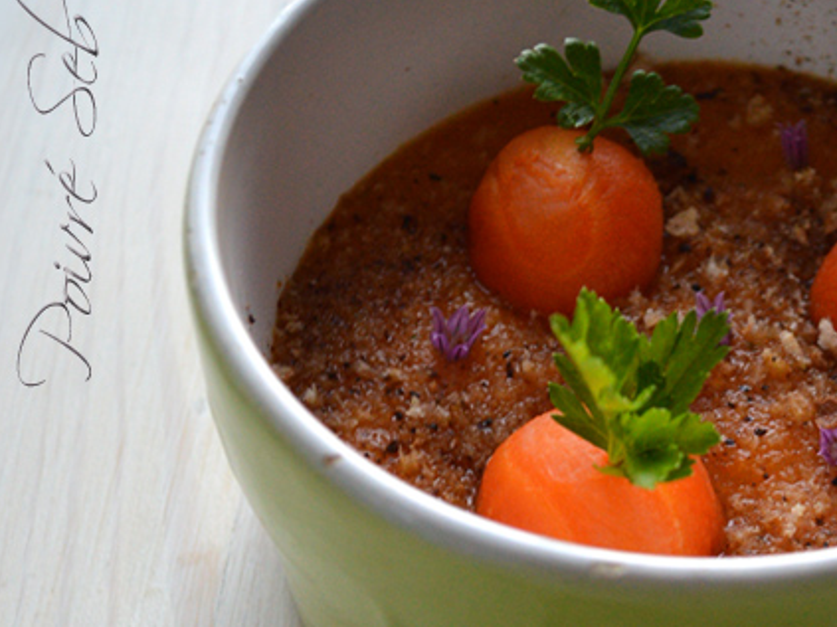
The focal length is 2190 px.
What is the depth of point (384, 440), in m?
0.28
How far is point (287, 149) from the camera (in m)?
0.29
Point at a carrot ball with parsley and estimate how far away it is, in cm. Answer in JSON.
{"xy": [580, 171], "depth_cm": 29.9}
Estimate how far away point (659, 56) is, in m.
0.33
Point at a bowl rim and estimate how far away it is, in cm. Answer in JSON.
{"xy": [691, 570], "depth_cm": 23.1}
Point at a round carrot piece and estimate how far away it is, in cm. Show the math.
Pixel: (594, 497)
Edges: (485, 467), (723, 531)
Apparent size = √((723 − 485)² + (531 − 467)²) = 246 px
Actual size ≈ 2.9 cm
Distance = focal length × actual size ÷ apparent size = 2190 × 2.9 ÷ 246 = 25.8 cm
